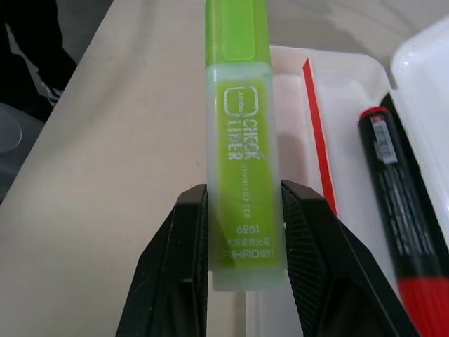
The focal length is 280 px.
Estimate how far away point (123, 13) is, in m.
0.22
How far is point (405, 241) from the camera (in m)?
0.13
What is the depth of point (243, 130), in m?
0.09
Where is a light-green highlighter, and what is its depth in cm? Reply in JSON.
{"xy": [242, 140], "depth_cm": 9.1}
